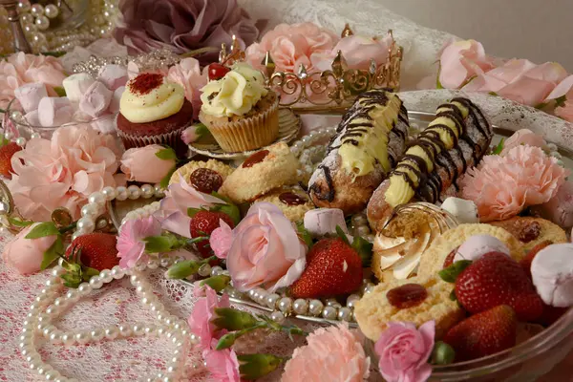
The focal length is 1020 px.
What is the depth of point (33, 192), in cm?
76.4
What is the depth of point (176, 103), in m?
0.825
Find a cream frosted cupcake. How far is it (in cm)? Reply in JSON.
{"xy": [240, 110], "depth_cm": 81.2}
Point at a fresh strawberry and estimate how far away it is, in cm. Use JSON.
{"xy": [498, 286], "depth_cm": 55.2}
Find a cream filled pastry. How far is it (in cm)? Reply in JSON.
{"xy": [361, 152], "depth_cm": 71.4}
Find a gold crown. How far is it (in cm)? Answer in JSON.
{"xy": [326, 81], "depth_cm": 87.7}
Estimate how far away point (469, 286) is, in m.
0.557
